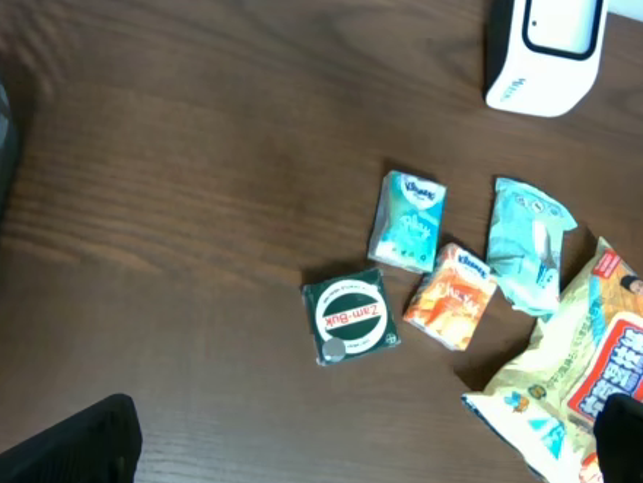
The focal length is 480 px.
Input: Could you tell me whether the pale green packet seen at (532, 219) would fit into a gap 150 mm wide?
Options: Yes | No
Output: Yes
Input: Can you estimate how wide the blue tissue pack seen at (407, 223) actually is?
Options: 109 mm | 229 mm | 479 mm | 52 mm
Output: 52 mm
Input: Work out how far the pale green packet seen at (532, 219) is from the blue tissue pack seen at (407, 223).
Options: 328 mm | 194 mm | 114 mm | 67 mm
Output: 114 mm
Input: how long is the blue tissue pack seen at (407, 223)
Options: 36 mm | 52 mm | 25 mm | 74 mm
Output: 74 mm
